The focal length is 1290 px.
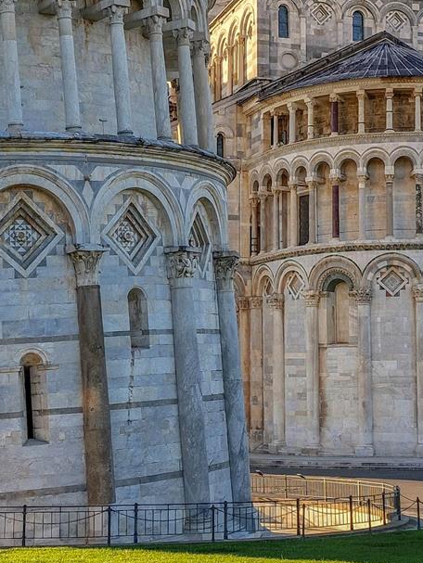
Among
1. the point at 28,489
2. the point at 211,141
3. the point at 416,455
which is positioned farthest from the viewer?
the point at 416,455

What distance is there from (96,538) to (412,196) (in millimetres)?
28921

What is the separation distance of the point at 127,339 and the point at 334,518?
7.89 m

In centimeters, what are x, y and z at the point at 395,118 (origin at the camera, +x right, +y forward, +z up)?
(740, 5186, 656)

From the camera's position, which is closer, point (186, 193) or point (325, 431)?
point (186, 193)

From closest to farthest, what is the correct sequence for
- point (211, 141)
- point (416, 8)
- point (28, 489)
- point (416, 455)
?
point (28, 489) → point (211, 141) → point (416, 455) → point (416, 8)

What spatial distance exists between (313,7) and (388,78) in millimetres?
10625

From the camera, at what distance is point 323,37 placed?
6020cm

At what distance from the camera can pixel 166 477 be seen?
27833mm

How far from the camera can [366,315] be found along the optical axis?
166 feet

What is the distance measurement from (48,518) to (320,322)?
90.3 feet

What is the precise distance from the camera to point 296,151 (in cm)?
5317

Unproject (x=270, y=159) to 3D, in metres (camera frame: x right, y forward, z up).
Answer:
(2.50, 54.73, 5.16)

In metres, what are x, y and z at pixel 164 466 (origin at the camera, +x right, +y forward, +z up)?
(-1.01, 27.83, -3.98)

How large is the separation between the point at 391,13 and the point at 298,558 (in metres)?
43.9

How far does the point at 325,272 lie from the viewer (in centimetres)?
5204

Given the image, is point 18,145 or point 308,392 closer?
point 18,145

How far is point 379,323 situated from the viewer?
50751 mm

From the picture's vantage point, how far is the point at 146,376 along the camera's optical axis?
2795 cm

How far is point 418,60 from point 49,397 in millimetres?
30591

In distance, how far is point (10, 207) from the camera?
87.7ft

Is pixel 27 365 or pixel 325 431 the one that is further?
pixel 325 431

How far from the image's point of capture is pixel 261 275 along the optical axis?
181 ft
